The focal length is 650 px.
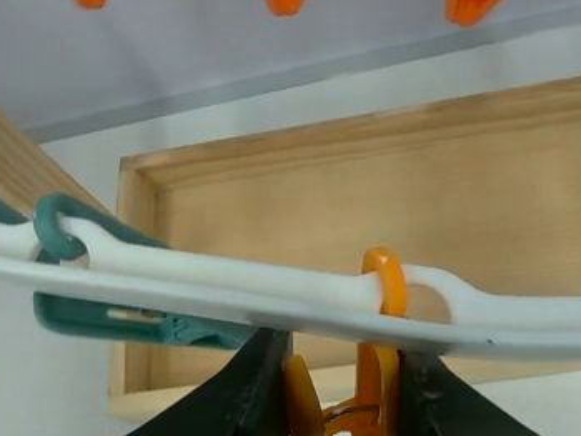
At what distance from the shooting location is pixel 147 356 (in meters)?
0.562

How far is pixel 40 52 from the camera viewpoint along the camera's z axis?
0.647 m

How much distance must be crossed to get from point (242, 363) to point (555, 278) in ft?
1.507

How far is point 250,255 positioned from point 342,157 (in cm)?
12.4

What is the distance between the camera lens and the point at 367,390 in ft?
0.429

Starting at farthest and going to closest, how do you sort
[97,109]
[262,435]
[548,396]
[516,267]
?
[97,109] → [516,267] → [548,396] → [262,435]

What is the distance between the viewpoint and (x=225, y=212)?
2.025 ft

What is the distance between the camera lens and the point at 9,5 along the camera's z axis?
594 millimetres

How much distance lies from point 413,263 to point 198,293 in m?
0.454

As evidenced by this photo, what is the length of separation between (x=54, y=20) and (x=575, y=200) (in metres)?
0.491

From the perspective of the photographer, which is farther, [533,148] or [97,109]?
[97,109]

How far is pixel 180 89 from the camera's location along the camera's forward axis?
2.336 feet

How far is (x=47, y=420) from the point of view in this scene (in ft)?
1.887

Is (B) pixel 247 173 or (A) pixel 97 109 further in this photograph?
(A) pixel 97 109

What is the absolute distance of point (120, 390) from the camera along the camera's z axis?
0.516 m

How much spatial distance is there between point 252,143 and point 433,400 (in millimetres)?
509

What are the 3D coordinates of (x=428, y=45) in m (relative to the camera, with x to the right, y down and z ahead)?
(0.141, -0.174, 0.660)

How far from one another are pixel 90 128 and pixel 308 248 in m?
0.299

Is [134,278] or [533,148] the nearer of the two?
[134,278]

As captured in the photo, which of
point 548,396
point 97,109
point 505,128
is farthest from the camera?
point 97,109

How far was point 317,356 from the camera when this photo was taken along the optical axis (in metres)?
0.536

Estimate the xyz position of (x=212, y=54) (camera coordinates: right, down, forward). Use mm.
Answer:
(-78, -164, 669)

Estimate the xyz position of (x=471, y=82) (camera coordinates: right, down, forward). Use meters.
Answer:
(0.175, -0.131, 0.624)
